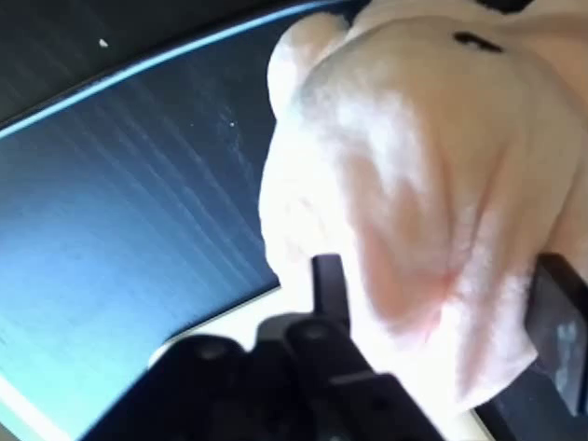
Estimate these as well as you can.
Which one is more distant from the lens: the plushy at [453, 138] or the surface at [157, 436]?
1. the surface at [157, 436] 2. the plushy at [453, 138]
2
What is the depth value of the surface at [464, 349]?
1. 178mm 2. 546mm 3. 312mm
1
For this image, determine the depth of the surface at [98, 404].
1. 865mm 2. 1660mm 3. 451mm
3
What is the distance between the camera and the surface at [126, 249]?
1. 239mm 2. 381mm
2
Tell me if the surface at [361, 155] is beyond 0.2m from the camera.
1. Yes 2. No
2
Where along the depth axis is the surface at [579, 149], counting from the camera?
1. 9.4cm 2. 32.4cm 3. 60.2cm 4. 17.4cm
4
